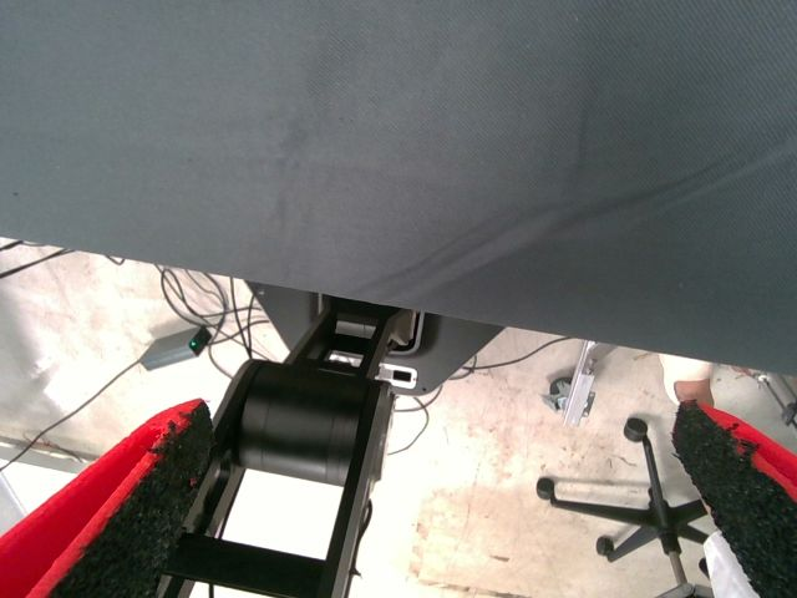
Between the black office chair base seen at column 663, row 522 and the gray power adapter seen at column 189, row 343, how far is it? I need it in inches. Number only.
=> 63.1
